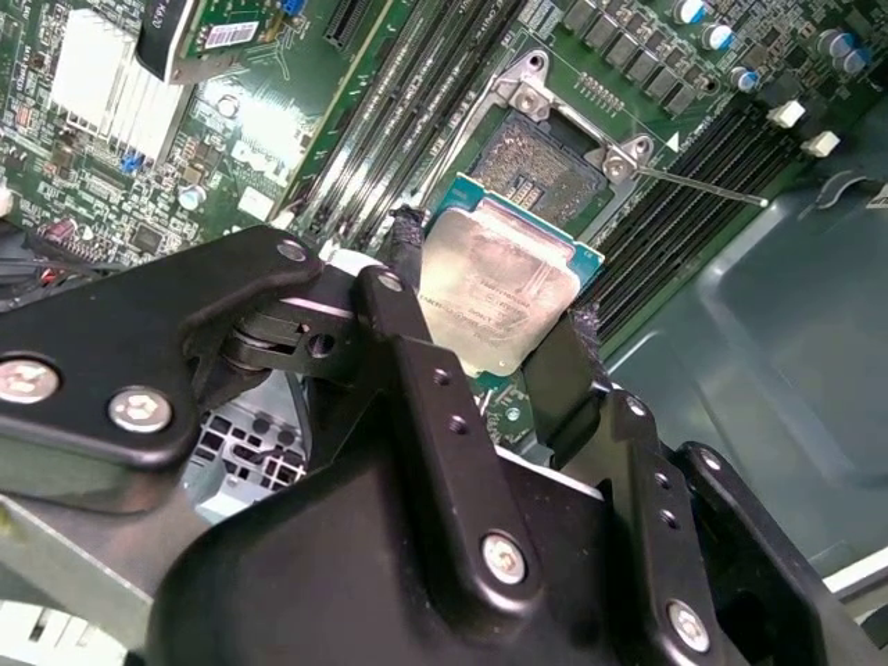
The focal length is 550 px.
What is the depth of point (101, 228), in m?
0.254
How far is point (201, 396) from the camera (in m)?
0.094
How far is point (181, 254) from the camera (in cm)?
8.7
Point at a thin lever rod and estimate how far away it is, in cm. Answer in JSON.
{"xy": [701, 185], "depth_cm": 23.2}
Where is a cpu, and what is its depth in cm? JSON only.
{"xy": [507, 297], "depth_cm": 14.4}
